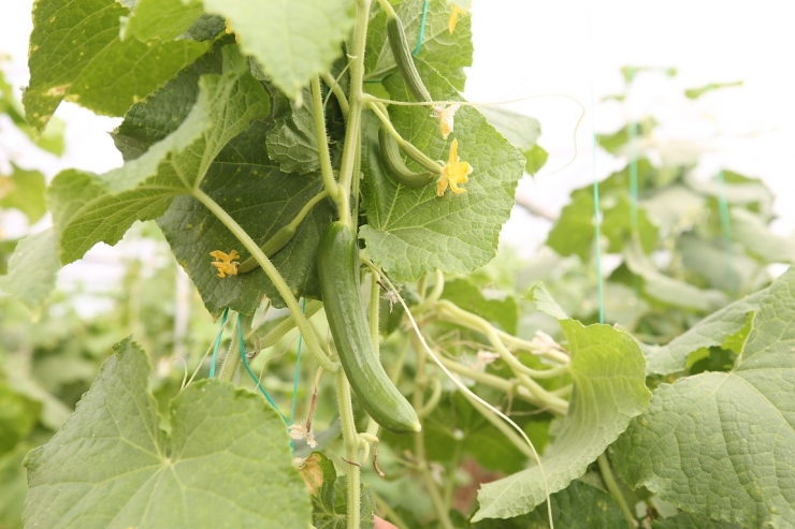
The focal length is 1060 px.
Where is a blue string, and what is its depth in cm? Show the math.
Position in the image: (297, 372)
Endpoints: (291, 423), (304, 297)
Size in pixels = sqrt((304 - 291)^2 + (423 - 297)^2) = 127 px
Real size ≈ 10.7 cm
Distance from the camera = focal length * real size / size in pixels = 1060 * 10.7 / 127 = 89.3 cm
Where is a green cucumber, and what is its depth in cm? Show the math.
Position in the image: (358, 332)
Endpoints: (326, 229), (390, 430)
Size in pixels = sqrt((390 - 326)^2 + (430 - 229)^2) = 211 px
Real size ≈ 15.3 cm
Distance from the camera = focal length * real size / size in pixels = 1060 * 15.3 / 211 = 76.9 cm
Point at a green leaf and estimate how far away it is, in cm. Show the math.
Position in the image: (424, 214)
Endpoints: (424, 274), (448, 85)
Size in pixels = sqrt((448 - 424)^2 + (274 - 85)^2) = 191 px
Real size ≈ 15.3 cm
Distance from the camera = focal length * real size / size in pixels = 1060 * 15.3 / 191 = 84.9 cm
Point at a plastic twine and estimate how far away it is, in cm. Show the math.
Position in the image: (218, 343)
Endpoints: (210, 377), (227, 307)
Size in pixels = sqrt((227 - 210)^2 + (377 - 307)^2) = 72 px
Real size ≈ 5.7 cm
Distance from the camera = focal length * real size / size in pixels = 1060 * 5.7 / 72 = 83.9 cm
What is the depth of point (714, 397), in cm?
88.5
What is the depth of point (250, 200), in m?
0.879
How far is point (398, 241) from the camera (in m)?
0.839
